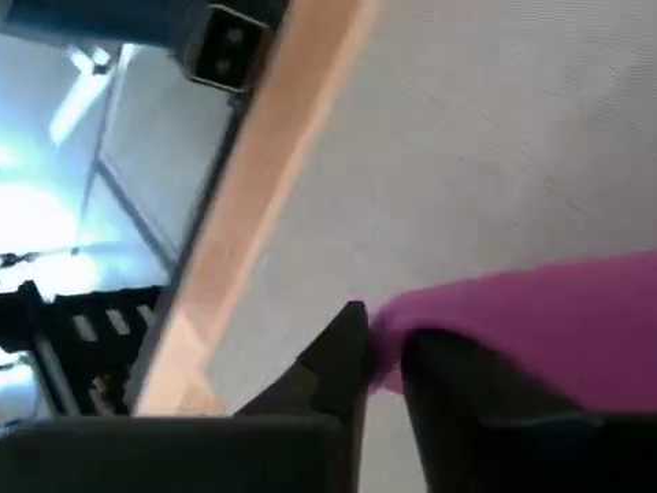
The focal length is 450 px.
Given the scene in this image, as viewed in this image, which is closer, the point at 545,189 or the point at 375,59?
the point at 545,189

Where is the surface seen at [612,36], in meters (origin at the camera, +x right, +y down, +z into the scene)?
(0.108, -0.080, 0.163)

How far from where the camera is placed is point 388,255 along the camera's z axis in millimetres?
235

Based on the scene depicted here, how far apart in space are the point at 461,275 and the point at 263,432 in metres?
0.187

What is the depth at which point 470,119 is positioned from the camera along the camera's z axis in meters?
0.202

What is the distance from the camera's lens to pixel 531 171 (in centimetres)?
18.5

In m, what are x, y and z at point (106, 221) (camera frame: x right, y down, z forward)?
(-1.024, -0.117, 2.079)

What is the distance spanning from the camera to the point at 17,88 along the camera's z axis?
2574 mm

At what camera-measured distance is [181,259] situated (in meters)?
0.371

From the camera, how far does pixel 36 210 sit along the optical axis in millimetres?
2596

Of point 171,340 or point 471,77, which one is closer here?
point 471,77

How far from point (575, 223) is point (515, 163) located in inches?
1.41

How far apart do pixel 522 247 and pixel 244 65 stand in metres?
0.193

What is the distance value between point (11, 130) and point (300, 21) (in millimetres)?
3084

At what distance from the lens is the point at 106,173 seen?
6.780 feet

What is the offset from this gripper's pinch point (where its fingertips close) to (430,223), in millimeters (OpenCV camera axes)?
(36, -30, 109)

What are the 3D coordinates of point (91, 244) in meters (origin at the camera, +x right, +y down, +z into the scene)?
(-1.157, -0.010, 2.199)

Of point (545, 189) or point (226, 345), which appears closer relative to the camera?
point (545, 189)

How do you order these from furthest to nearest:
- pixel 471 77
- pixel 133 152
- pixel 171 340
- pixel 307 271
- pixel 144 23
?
pixel 133 152 > pixel 144 23 > pixel 171 340 > pixel 307 271 > pixel 471 77

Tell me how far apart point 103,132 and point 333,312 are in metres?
2.140

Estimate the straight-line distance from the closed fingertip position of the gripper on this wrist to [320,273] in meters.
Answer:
0.161

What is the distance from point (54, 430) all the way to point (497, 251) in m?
0.189

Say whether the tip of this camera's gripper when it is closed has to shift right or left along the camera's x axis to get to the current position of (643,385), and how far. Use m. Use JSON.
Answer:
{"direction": "right", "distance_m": 0.068}

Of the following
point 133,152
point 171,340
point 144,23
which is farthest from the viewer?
point 133,152

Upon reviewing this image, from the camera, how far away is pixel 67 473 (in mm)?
36

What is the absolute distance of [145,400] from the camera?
423 millimetres

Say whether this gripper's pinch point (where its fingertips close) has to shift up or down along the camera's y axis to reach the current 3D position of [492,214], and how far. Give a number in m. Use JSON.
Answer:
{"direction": "up", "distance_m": 0.033}
